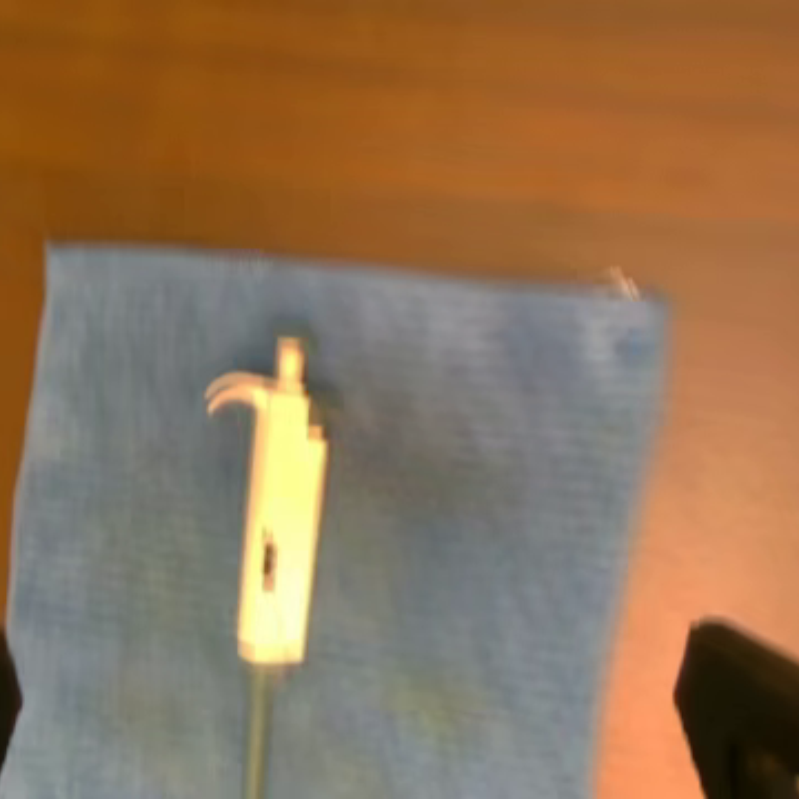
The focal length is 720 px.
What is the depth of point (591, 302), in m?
0.302
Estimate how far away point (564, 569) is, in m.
0.310
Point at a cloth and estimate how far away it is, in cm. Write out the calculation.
Position in the image: (484, 380)
Edge pixels: (16, 518), (624, 552)
Size in the image = sqrt((624 - 16)^2 + (552 - 518)^2) = 609 px
Real size: about 28.7 cm
Depth = focal length * real size / size in the image = 720 * 28.7 / 609 = 33.9 cm
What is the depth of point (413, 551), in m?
0.323
